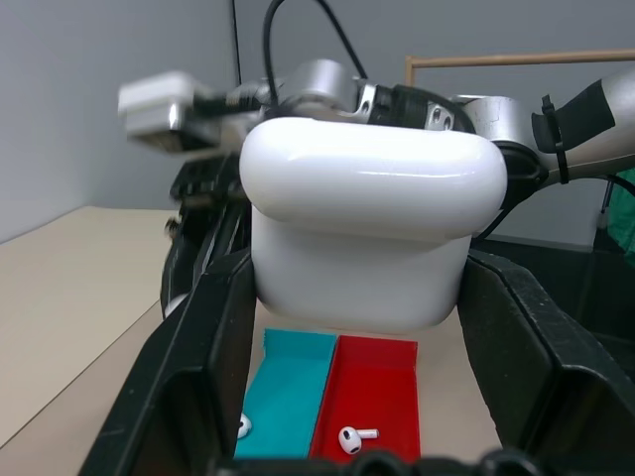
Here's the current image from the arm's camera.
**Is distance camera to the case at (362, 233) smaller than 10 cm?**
Yes.

